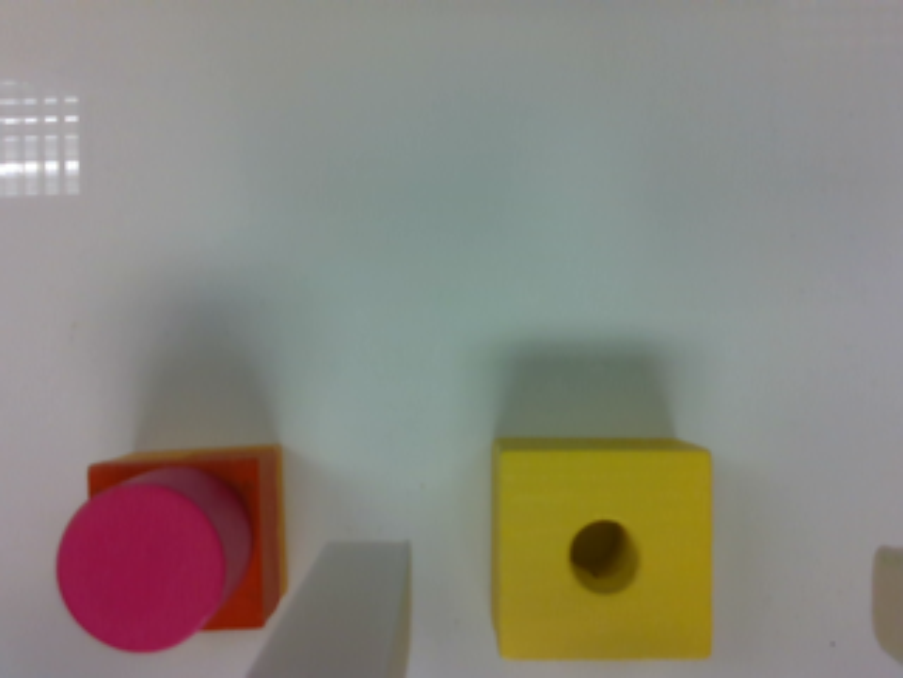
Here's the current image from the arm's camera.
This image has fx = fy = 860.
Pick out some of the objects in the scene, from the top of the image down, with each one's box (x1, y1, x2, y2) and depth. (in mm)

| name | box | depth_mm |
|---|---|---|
| yellow block with hole | [494, 438, 711, 658] | 225 |
| red block | [87, 446, 288, 630] | 207 |
| pink cylinder | [56, 466, 251, 653] | 181 |

